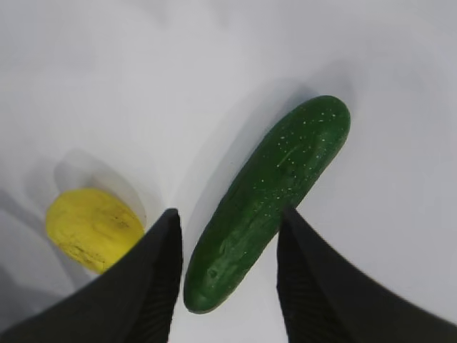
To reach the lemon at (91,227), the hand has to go left.
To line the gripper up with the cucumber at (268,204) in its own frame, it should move 2.8 centimeters to the right and 4.5 centimeters down.
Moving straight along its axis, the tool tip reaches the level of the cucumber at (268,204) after 8.9 centimeters.
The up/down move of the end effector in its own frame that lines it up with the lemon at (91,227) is 6.0 centimeters down.
